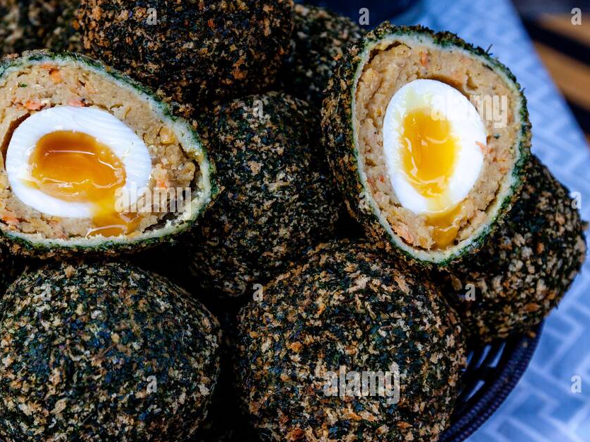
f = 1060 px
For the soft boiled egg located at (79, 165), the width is 4.1 centimeters.
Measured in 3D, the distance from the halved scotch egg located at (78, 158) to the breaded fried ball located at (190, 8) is 6.8 centimeters.
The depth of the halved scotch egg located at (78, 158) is 38.5 centimeters.
